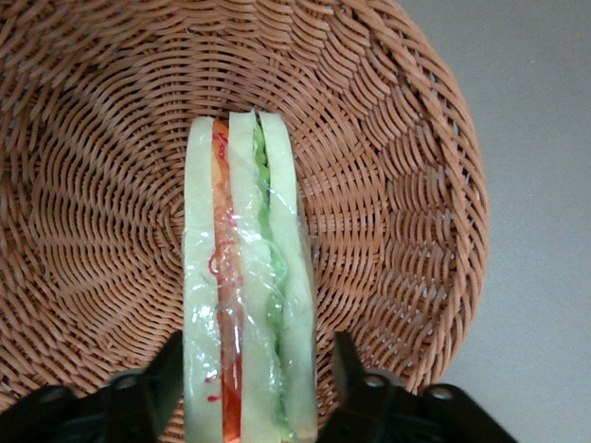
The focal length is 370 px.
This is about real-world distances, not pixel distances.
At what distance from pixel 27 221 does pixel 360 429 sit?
229 mm

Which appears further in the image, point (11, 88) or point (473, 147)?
point (11, 88)

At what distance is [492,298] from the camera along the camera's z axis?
23.6 centimetres

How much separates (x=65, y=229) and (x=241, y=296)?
153 mm

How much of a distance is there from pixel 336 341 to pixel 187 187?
3.39 inches

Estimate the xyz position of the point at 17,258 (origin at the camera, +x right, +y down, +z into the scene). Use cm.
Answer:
(-16.7, 2.3, 21.9)

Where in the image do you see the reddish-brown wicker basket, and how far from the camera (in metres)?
(95,186), 0.215 metres

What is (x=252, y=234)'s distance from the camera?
0.139 metres

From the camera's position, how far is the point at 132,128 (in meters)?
0.209

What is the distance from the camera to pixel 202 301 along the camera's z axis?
12.9 cm

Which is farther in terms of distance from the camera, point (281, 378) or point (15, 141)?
point (15, 141)

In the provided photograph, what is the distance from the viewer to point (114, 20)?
0.185 m

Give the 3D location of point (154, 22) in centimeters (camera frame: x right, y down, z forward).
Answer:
(-7.3, -10.3, 19.1)

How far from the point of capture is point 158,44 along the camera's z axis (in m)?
0.198

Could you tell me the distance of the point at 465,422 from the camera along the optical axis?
0.306 feet

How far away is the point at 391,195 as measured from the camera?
8.23 inches

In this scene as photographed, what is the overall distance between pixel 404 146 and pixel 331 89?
51 millimetres

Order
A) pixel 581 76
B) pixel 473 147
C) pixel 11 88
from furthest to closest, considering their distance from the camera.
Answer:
1. pixel 581 76
2. pixel 11 88
3. pixel 473 147

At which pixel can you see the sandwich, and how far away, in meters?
(248, 280), 0.132 meters
